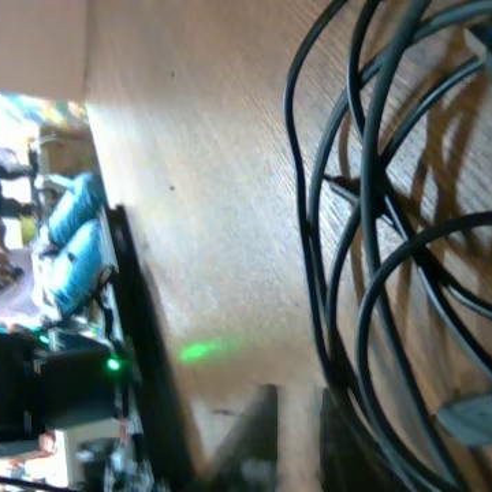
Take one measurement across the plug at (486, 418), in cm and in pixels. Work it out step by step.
Physical size ~ 1.3 cm
Edges: (482, 393), (491, 443)
Apparent size = sqrt((491 - 482)**2 + (443 - 393)**2) = 51 px
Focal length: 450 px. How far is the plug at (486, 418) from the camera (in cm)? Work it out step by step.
Distance from the camera = focal length * physical size / apparent size = 450 * 1.3 / 51 = 11.5 cm
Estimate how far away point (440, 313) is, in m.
0.11
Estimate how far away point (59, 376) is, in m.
0.34
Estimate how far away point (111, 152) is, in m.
0.54
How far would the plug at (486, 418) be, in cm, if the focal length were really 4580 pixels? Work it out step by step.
Distance from the camera = focal length * physical size / apparent size = 4580 * 1.3 / 51 = 116.7 cm
